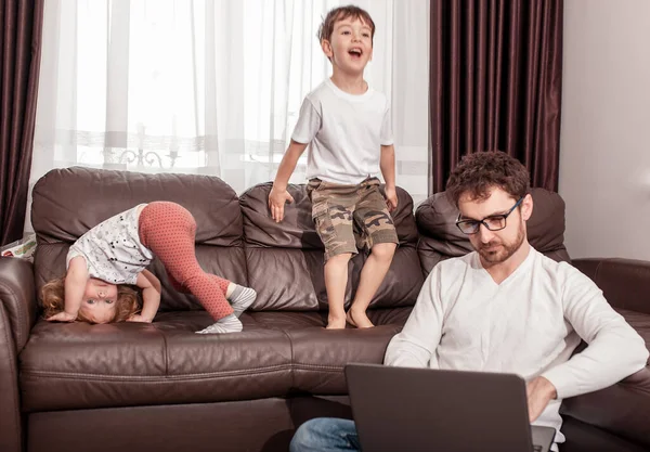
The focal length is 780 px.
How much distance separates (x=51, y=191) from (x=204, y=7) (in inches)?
43.6

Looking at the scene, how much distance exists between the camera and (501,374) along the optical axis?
1.35m

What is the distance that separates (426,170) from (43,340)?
7.15ft

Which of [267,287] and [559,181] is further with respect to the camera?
[559,181]

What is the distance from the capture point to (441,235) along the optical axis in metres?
3.29

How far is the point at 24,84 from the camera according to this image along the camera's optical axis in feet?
10.4

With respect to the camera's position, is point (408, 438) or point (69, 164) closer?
point (408, 438)

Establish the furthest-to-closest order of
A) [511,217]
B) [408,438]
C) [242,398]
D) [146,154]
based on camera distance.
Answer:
1. [146,154]
2. [242,398]
3. [511,217]
4. [408,438]

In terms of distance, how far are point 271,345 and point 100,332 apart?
0.49 meters

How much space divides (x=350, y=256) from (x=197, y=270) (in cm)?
55

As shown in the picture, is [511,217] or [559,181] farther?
[559,181]

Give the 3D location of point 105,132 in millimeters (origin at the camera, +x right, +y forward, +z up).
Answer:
(-937, 3326, 398)

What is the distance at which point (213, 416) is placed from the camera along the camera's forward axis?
222 centimetres

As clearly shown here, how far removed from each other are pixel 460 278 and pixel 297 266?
1.23 m

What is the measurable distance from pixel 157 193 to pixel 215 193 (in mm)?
236

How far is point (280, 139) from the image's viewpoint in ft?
11.7

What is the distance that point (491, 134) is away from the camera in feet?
12.5

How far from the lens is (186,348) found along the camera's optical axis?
2166mm

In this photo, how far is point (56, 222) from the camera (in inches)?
113

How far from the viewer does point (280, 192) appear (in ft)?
9.84

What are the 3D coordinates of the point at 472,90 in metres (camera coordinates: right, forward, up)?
(0.72, 3.80, 0.66)

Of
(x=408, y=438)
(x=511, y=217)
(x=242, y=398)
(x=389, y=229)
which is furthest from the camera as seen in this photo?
(x=389, y=229)

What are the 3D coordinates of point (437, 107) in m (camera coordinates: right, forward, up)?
(0.54, 3.76, 0.57)
